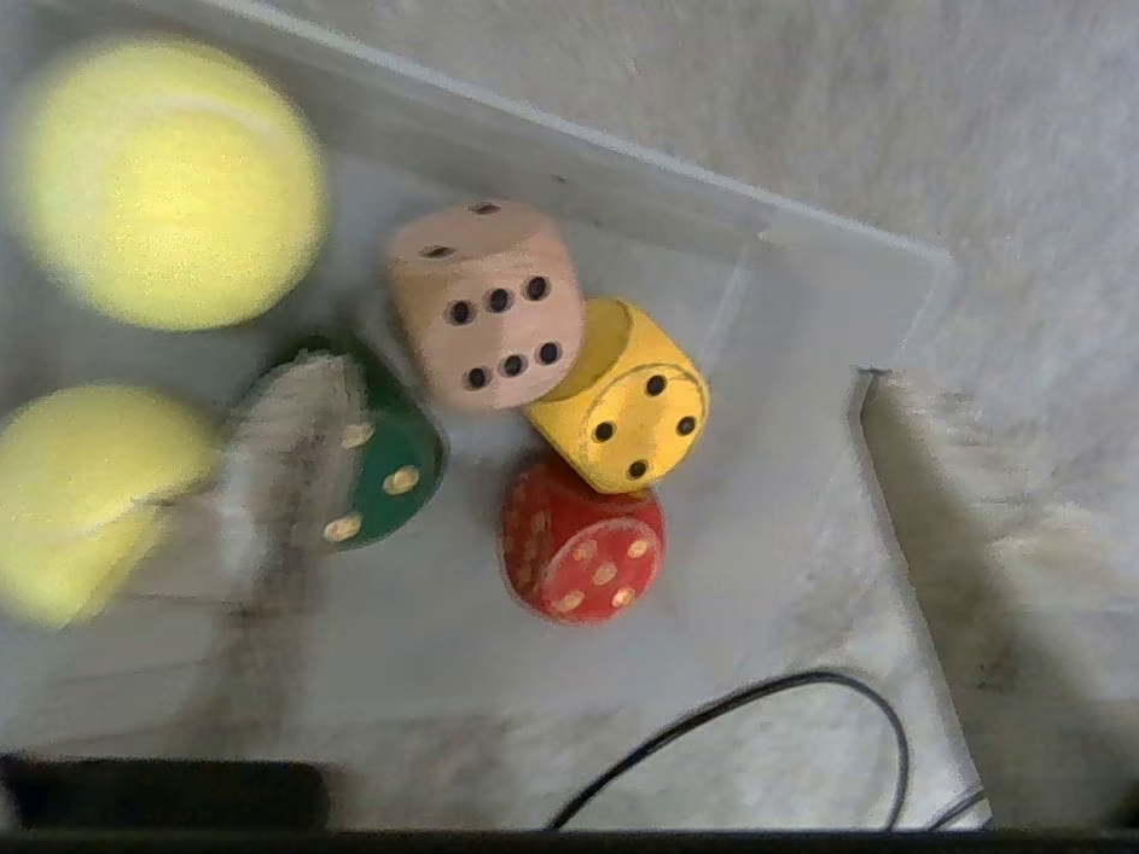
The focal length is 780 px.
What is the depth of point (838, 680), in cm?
44.6
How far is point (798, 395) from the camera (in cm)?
28.4
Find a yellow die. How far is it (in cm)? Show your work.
Location: (628, 404)
Edges: (559, 455), (673, 341)
Apparent size = √((673 − 559)² + (455 − 341)²) = 161 px
Physical size ≈ 4.9 cm
Depth = focal length × physical size ÷ apparent size = 780 × 4.9 ÷ 161 = 23.7 cm
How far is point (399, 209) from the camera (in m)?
0.24
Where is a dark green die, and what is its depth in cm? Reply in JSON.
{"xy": [389, 465], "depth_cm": 21.2}
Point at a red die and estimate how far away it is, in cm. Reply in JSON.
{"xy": [583, 549], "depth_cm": 25.9}
